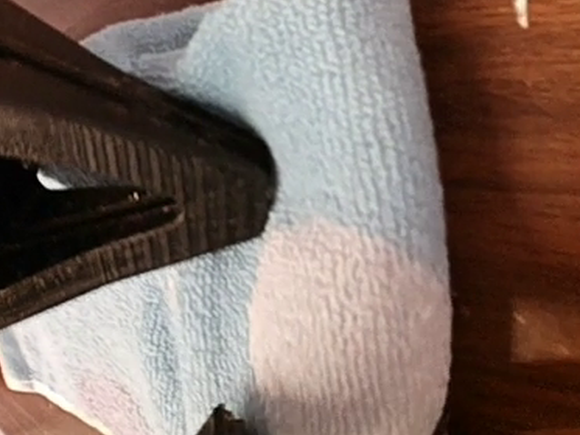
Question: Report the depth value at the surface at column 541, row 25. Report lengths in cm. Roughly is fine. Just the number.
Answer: 7

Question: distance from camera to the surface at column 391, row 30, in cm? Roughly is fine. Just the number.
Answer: 7

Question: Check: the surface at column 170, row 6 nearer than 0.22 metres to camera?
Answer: Yep

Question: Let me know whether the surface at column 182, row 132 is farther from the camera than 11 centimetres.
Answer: Nope

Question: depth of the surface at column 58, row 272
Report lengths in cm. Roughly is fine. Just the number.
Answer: 9

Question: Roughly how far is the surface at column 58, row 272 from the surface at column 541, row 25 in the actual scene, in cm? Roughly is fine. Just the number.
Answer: 9

